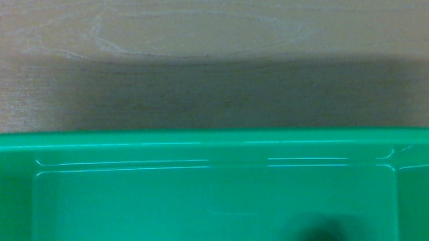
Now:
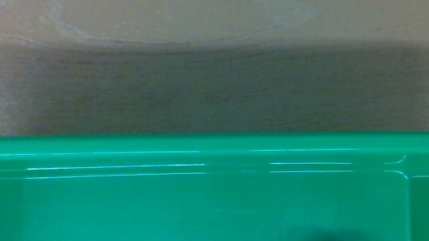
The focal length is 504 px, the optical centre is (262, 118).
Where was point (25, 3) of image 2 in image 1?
[69, 23]
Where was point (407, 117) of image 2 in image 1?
[395, 118]
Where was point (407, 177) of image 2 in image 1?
[394, 169]
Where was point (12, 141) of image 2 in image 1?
[77, 135]
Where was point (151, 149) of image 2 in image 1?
[188, 142]
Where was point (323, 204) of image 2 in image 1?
[323, 193]
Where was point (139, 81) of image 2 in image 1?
[166, 88]
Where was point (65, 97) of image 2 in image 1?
[104, 102]
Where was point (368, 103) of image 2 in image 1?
[361, 106]
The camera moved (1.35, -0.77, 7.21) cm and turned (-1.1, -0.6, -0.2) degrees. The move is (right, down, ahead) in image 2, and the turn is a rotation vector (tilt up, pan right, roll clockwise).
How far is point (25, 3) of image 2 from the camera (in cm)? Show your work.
Match in image 1: (69, 23)
Lens distortion: small
Without the rotation = (69, 23) rotated by (1.1, 0.6, 0.2) degrees = (75, 13)
Parallax in x = 75 - 25 = 50 px
Pixels from centre = 75 - 262 = -187 px
Depth = (focal length * move right - pixels from centre * move ahead) / parallax = (504 * 1.35 - (-187) * 7.21) / 50 = (680.4 - (-1348.27)) / 50 = 2028.67 / 50 = 40.6 cm
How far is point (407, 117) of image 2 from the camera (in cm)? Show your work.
Match in image 1: (395, 118)
Lens distortion: small
Without the rotation = (395, 118) rotated by (1.1, 0.6, 0.2) degrees = (401, 109)
Parallax in y = 109 - 117 = -8 px, too small to triangulate
Depth ~ 42.6 cm
